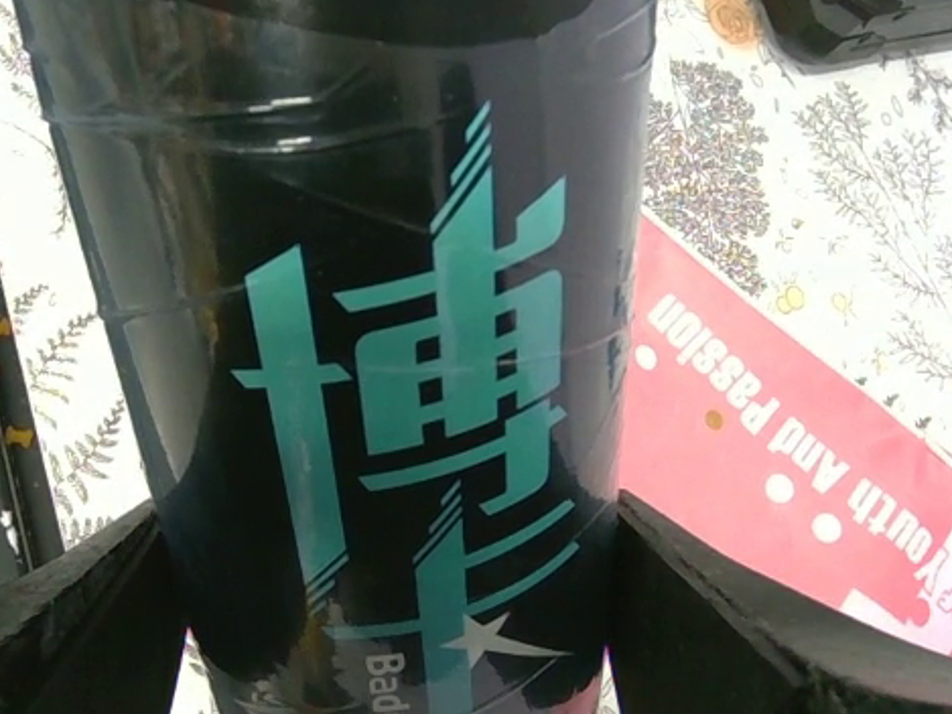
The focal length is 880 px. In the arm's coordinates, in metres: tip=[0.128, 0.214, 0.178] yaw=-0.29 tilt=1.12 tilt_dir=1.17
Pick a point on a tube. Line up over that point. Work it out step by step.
Tube: pixel (344, 76)
Going straight down, the gripper lands at: (393, 507)
Error right in the image ≈ -0.023 m
Error up in the image ≈ 0.025 m
Image right, in the arm's axes = (cos(yaw), sin(yaw)) = (cos(-0.29), sin(-0.29)) = (0.958, -0.286)
Image up, in the arm's axes = (-sin(yaw), cos(yaw)) = (0.286, 0.958)
Move = error right × image right + error up × image up = -0.023 × (0.958, -0.286) + 0.025 × (0.286, 0.958) = (-0.015, 0.031) m
New position = tip + move = (0.128, 0.214) + (-0.015, 0.031) = (0.113, 0.245) m
Distance to move = √((-0.015)² + 0.031²) = 0.034 m
Lined up before moving (within 0.02 m)? 0.034 ≥ 0.02, so no
